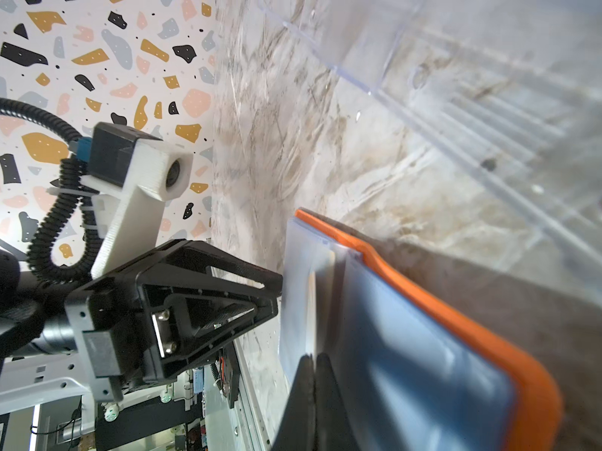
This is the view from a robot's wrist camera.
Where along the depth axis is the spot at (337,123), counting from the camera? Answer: Its depth is about 5.1 in.
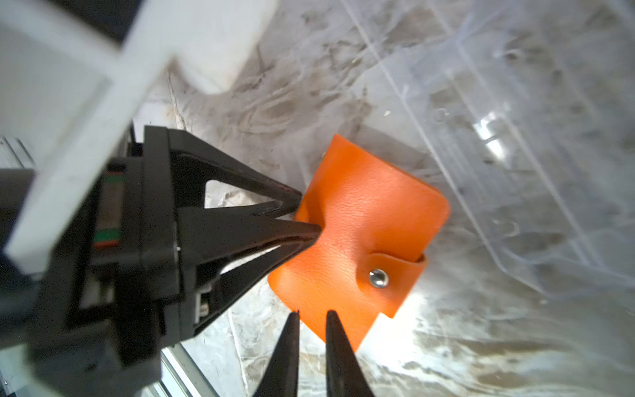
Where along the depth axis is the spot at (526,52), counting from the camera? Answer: Its depth is about 4.0 in.
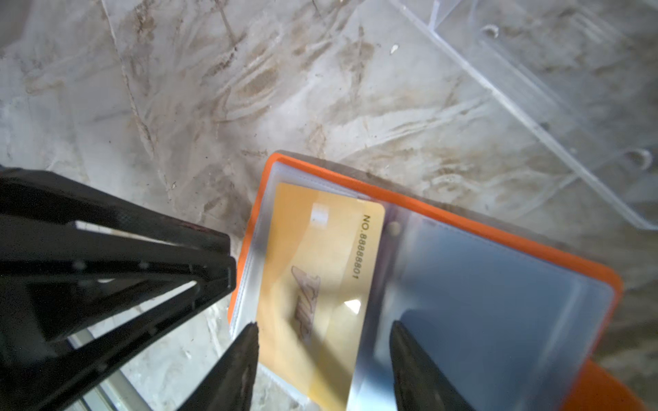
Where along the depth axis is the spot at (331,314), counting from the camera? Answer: Its depth is about 3.8 in.
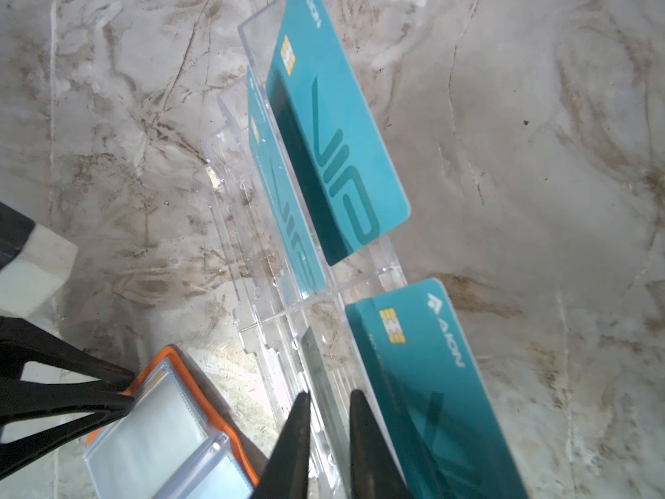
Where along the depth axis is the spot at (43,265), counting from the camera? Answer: Its depth is about 5.1 in.
